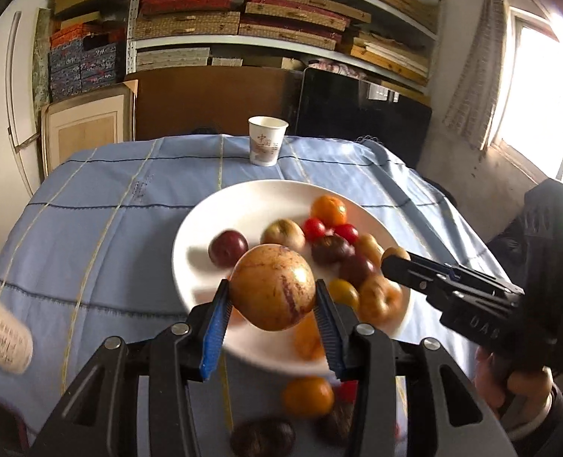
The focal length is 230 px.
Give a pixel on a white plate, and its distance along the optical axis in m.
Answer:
(208, 222), 0.257 m

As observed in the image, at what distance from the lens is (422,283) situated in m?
0.134

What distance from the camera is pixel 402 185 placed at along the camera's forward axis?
47.3cm

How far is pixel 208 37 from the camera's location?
81.6cm

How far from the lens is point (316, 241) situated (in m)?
0.259

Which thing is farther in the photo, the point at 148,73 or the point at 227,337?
the point at 148,73

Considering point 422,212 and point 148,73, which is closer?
point 422,212

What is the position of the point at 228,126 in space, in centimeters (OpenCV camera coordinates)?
(-28.3, -54.9, 113.5)

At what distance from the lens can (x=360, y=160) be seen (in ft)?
1.814

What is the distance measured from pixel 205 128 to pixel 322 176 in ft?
3.031

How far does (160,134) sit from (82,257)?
3.498 feet

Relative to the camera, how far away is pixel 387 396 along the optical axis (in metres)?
0.045

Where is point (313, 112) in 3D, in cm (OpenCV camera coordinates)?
(17.3, -61.5, 110.9)

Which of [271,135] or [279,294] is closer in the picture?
[279,294]

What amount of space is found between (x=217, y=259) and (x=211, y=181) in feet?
0.643

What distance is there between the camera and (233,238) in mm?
216

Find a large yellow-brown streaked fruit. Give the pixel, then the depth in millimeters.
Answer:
(273, 286), 98 millimeters

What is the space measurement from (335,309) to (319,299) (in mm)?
14

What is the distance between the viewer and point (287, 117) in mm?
1190

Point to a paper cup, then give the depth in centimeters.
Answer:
(267, 141), 39.8 centimeters

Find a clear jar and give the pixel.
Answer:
[1,332]
